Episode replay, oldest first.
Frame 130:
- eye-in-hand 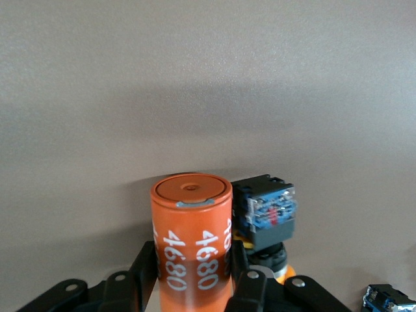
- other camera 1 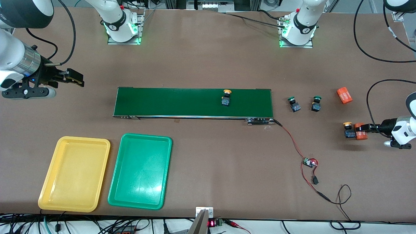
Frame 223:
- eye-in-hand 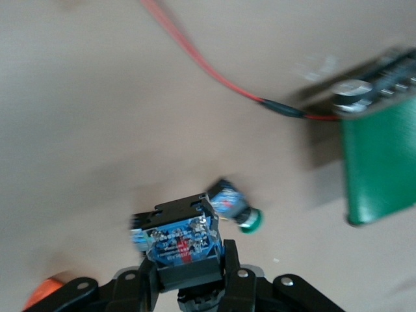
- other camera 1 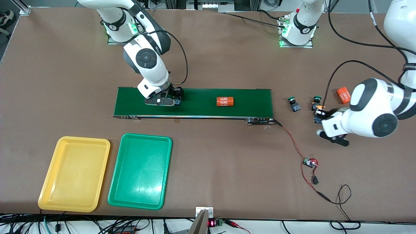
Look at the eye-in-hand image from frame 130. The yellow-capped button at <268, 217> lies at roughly 15.9 centimeters from the camera.
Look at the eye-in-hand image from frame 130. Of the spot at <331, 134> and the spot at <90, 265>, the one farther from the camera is the spot at <331, 134>.
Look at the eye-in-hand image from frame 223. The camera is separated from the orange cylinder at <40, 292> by 33.5 centimeters.
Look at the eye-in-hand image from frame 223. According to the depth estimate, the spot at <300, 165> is 33.3 centimeters from the camera.
